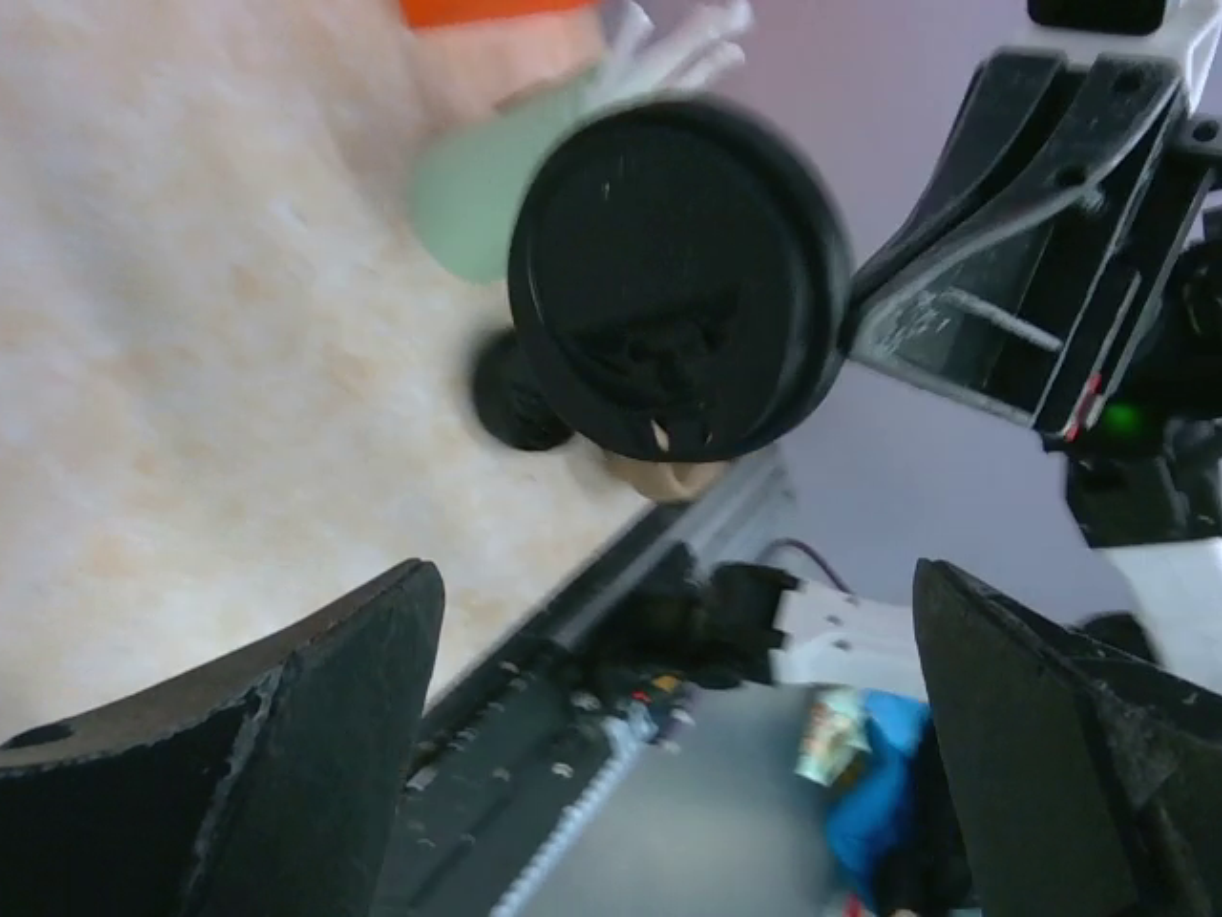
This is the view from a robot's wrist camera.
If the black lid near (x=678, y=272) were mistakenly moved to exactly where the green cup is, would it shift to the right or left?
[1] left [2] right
[1] left
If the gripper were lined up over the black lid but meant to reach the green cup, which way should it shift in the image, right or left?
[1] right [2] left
[2] left
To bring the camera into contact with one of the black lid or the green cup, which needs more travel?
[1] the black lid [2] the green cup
[2] the green cup
